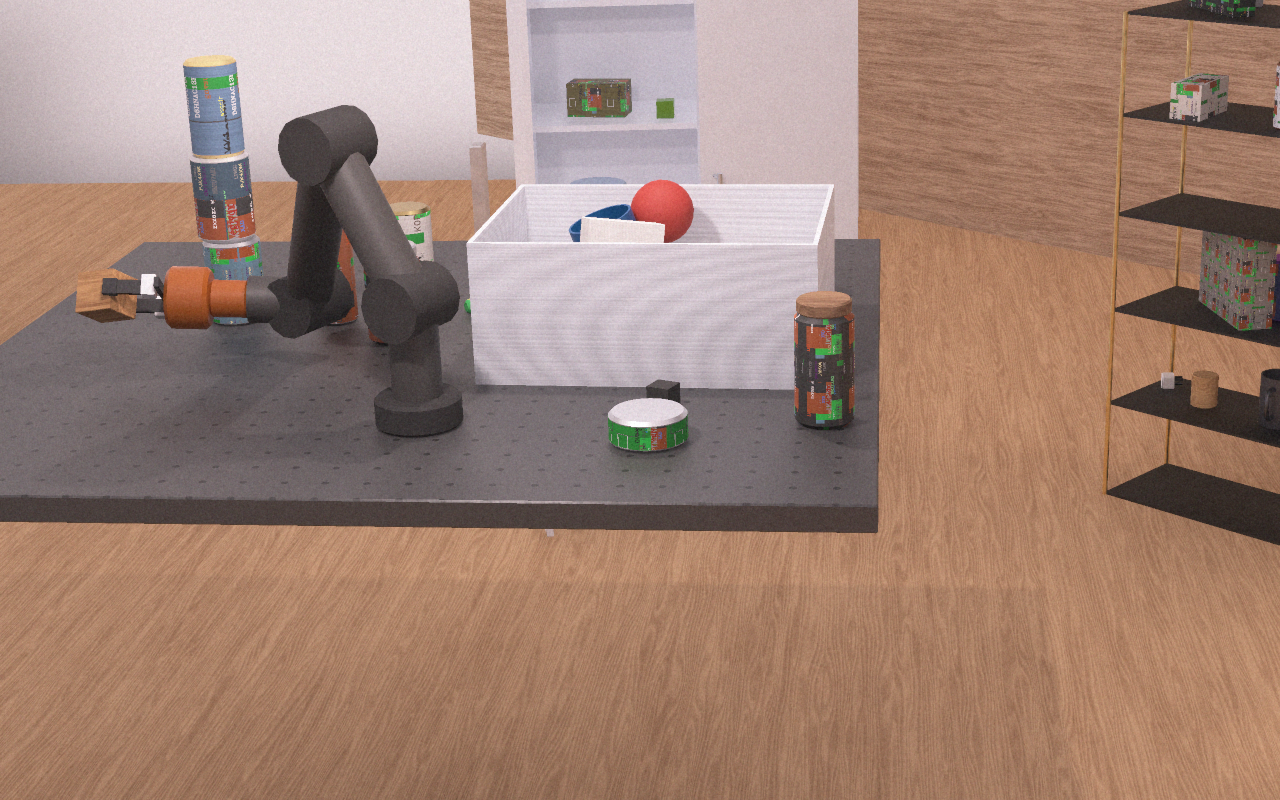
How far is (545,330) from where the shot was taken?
228.9 centimetres

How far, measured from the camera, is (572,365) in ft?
7.54

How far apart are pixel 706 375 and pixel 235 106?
0.72 metres

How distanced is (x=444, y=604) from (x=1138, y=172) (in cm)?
288.5

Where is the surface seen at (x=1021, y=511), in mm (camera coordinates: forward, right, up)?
(4029, 773, -226)

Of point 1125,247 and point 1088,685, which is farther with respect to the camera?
point 1125,247

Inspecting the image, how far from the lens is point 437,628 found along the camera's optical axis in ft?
11.81

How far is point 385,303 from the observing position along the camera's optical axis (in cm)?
212.0

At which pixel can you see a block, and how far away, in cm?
(100,303), 235.7 cm

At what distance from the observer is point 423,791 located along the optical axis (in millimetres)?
3050

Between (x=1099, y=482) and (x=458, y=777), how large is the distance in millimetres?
1697

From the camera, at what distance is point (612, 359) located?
2.29 m

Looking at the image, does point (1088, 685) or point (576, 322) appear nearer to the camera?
point (576, 322)

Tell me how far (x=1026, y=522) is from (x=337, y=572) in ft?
4.48

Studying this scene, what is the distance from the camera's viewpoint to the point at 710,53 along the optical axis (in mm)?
3868

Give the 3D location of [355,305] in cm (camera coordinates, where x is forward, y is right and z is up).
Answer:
(257.8, -36.9, 12.3)

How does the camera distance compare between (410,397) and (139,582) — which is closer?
(410,397)

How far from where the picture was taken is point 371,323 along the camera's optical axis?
2.14 metres
